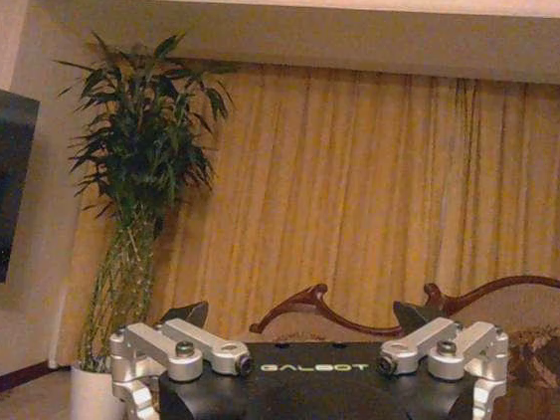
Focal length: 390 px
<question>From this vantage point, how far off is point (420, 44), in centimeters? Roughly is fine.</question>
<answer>Approx. 223 centimeters.</answer>
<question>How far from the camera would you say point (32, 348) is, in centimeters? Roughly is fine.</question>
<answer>Approx. 255 centimeters.</answer>
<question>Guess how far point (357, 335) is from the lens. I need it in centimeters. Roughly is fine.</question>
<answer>Approx. 195 centimeters.</answer>
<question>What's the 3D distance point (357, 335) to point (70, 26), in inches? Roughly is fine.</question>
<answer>Approx. 102 inches.</answer>
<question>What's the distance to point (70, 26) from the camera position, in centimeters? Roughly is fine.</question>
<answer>Approx. 254 centimeters.</answer>
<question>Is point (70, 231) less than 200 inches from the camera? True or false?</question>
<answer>True.</answer>
